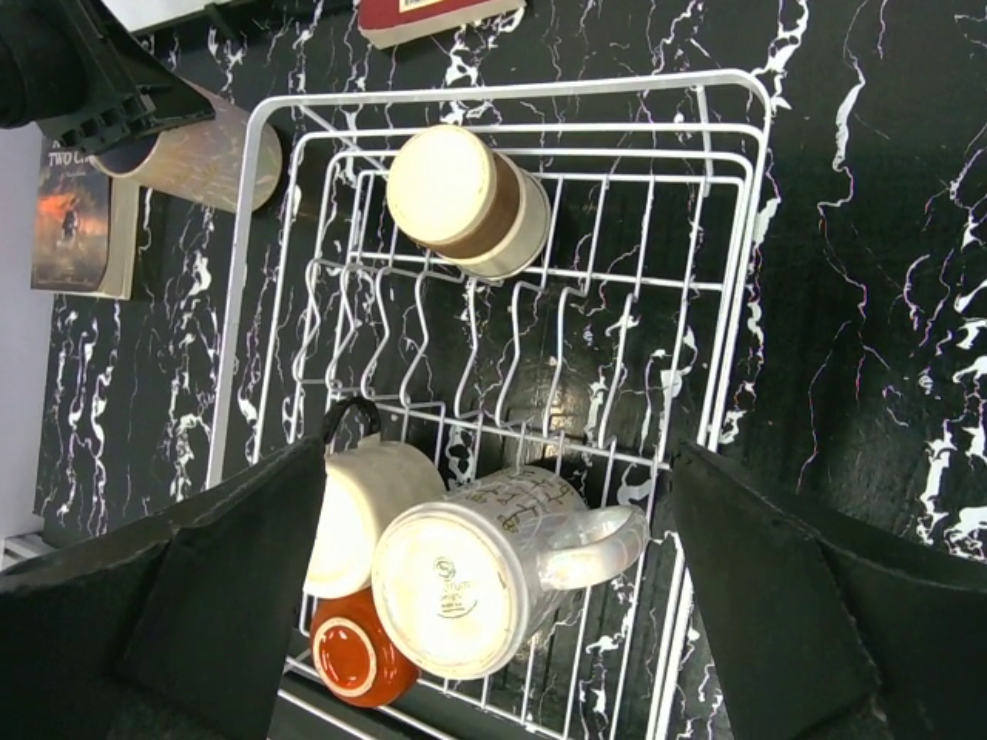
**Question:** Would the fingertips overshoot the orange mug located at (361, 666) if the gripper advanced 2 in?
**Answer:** yes

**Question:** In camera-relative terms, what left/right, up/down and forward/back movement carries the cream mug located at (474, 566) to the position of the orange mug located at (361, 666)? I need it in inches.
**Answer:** 2.9 in to the left, 3.7 in down, 3.8 in forward

